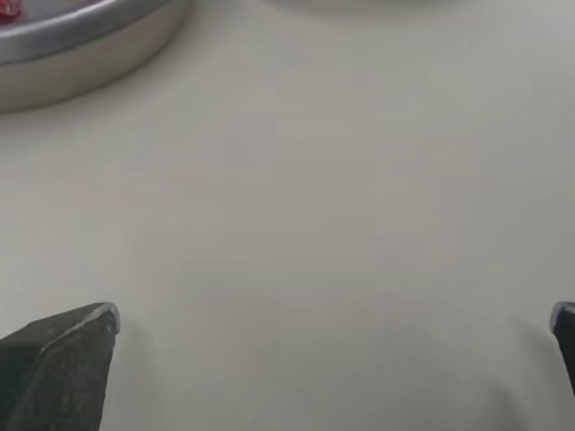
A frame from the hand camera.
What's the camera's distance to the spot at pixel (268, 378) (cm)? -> 10.9 cm
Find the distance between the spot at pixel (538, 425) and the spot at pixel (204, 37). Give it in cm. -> 11.7 cm
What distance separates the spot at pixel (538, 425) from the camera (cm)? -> 10.6 cm
